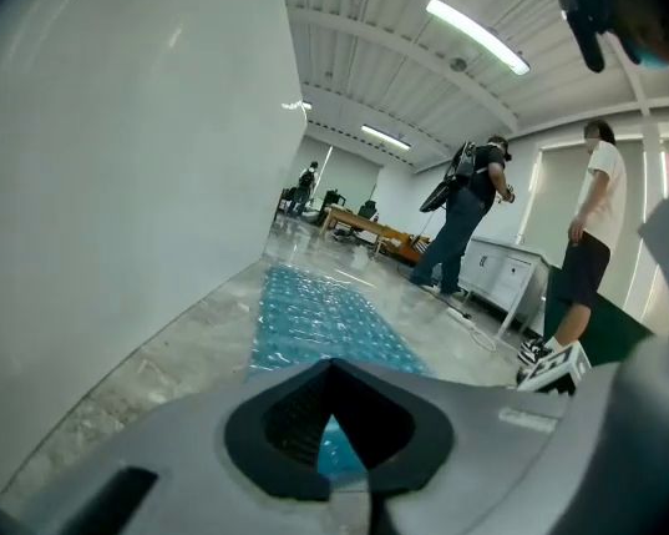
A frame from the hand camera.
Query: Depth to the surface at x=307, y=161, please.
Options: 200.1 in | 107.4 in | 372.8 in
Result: 200.1 in
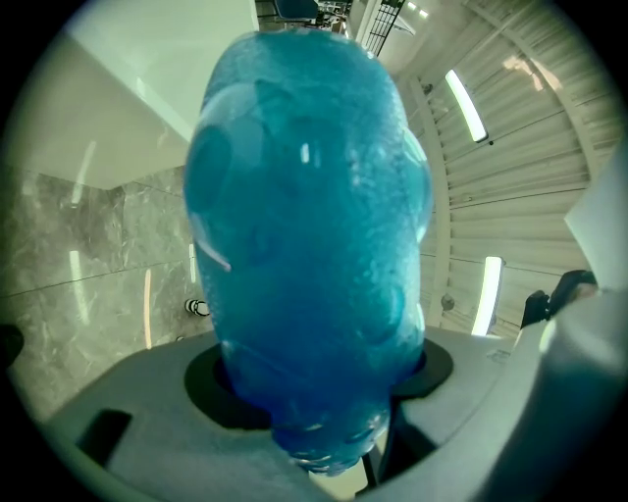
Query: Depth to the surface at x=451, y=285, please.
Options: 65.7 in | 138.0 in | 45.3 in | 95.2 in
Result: 65.7 in
